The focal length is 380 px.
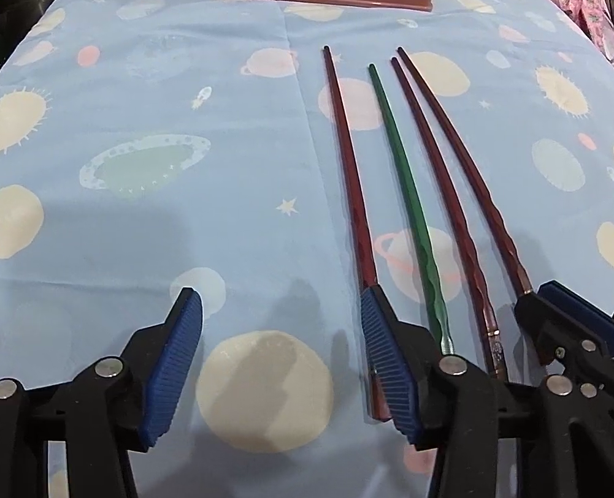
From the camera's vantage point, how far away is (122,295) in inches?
6.06

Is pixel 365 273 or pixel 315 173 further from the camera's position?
pixel 315 173

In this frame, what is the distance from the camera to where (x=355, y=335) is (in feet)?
0.52

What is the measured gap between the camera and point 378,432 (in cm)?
14.0

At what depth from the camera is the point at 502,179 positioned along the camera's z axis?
206mm

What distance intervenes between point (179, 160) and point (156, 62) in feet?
0.32

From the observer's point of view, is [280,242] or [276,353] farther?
[280,242]

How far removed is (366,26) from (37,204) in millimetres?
271

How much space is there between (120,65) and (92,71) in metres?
0.02

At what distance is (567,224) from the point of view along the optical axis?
7.73 inches

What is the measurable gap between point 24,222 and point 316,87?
194mm

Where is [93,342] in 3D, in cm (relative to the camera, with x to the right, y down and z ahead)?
(-9.1, 4.4, 14.2)

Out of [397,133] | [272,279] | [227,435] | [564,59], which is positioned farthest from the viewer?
[564,59]

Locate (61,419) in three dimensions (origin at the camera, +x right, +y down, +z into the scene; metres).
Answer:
(-0.051, 0.040, 0.063)

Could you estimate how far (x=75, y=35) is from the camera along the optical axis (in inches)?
9.31

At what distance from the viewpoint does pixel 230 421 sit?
0.14 m

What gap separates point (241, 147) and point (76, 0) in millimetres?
282

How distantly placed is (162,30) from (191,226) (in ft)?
0.60

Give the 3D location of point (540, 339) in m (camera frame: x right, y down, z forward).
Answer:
(0.104, 0.044, 0.144)

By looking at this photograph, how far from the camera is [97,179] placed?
179 mm

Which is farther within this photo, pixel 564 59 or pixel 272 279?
pixel 564 59

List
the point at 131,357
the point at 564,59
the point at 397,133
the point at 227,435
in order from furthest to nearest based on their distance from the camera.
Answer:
the point at 564,59
the point at 397,133
the point at 227,435
the point at 131,357

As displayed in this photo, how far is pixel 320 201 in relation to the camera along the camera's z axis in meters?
0.19
